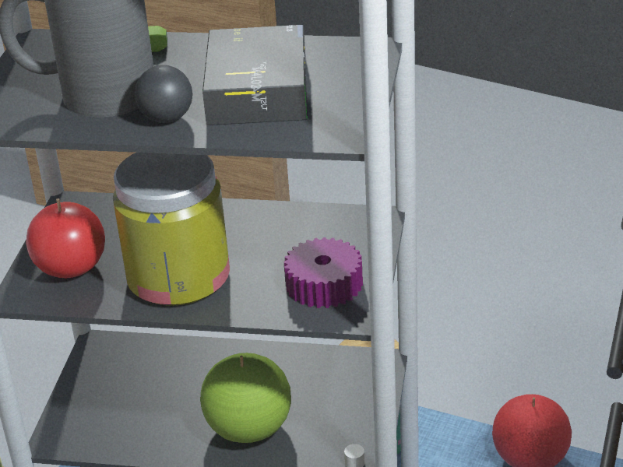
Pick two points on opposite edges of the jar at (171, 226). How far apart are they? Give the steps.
Actual size ~ 7.8 cm
Endpoints: (118, 233), (223, 221)
Size in the image = sqrt((223 - 118)**2 + (233 - 221)**2) = 106 px
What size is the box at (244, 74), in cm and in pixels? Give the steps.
Actual size ~ 7.0 cm
Endpoints: (204, 77), (305, 72)
Size in the image = sqrt((305 - 204)**2 + (77 - 72)**2) = 101 px
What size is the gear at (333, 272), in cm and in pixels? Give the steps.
Actual size ~ 5.7 cm
Endpoints: (285, 274), (361, 271)
Size in the image = sqrt((361 - 285)**2 + (274 - 271)**2) = 76 px
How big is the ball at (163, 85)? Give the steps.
Actual size ~ 3.9 cm
Endpoints: (163, 64), (163, 122)
Size in the image = 122 - 64 = 58 px
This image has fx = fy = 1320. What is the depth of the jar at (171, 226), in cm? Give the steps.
Depth = focal length * actual size / size in the image = 1320 * 7.8 / 106 = 97.1 cm
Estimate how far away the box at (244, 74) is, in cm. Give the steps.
Depth = focal length * actual size / size in the image = 1320 * 7.0 / 101 = 91.5 cm
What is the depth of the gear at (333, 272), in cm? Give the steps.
Depth = focal length * actual size / size in the image = 1320 * 5.7 / 76 = 99.0 cm
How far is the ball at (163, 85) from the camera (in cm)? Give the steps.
Depth = focal length * actual size / size in the image = 1320 * 3.9 / 58 = 88.8 cm
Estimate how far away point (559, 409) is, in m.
1.25
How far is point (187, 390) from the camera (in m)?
1.16
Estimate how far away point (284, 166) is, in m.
2.98
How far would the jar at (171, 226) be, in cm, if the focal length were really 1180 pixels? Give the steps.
Depth = focal length * actual size / size in the image = 1180 * 7.8 / 106 = 86.8 cm
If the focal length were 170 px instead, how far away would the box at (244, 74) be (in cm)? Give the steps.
Depth = focal length * actual size / size in the image = 170 * 7.0 / 101 = 11.8 cm
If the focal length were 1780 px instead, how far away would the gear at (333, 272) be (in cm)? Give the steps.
Depth = focal length * actual size / size in the image = 1780 * 5.7 / 76 = 133.5 cm
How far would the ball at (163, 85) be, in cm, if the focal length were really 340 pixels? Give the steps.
Depth = focal length * actual size / size in the image = 340 * 3.9 / 58 = 22.9 cm
